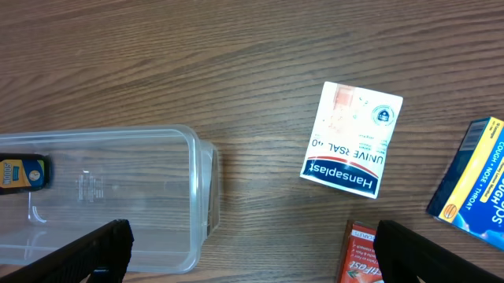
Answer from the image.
- How far laterally do the gripper fingers have to travel to be aligned with the container at <135, 174>? Roughly is fine.
- 158 mm to the left
- How far does the container at <135, 174> lie from the point of view of this shot? Roughly is fine.
- Around 349 mm
